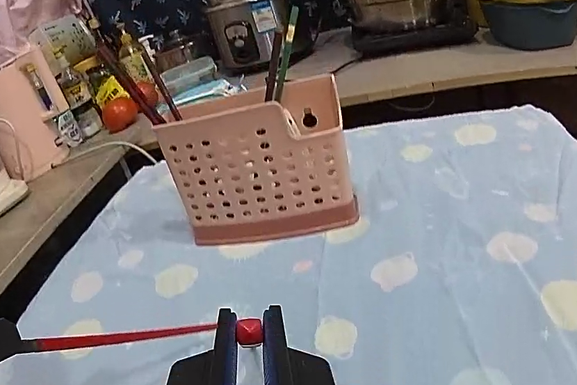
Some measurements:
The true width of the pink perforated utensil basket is 179 millimetres.
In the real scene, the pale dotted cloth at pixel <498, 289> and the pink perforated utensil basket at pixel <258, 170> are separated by 246 millimetres, point to point.
